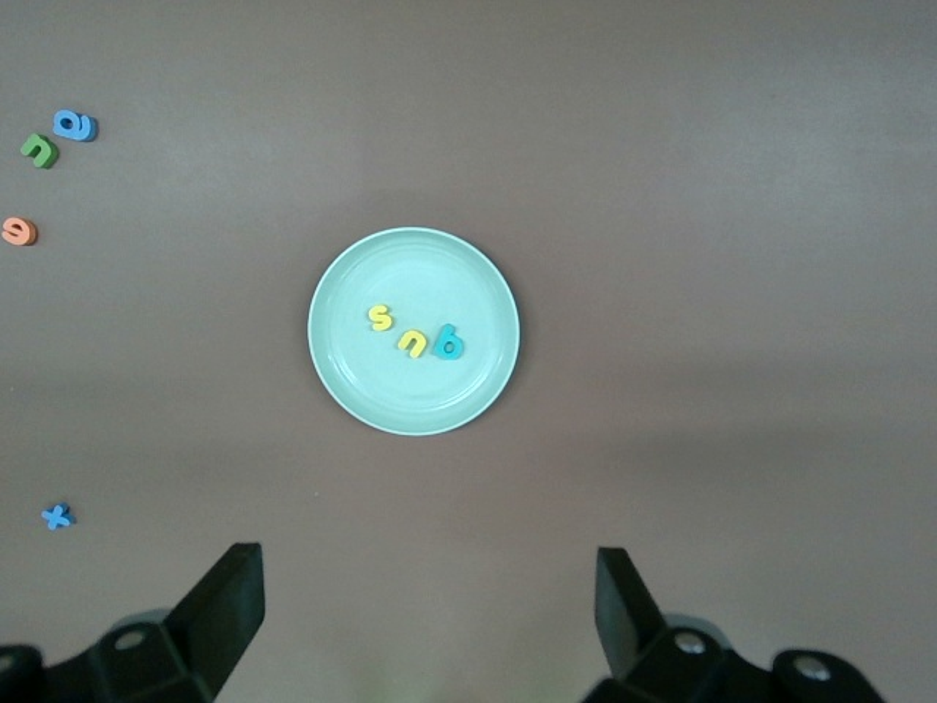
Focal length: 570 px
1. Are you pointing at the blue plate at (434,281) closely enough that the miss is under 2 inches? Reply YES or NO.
NO.
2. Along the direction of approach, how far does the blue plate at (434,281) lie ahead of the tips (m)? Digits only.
0.392
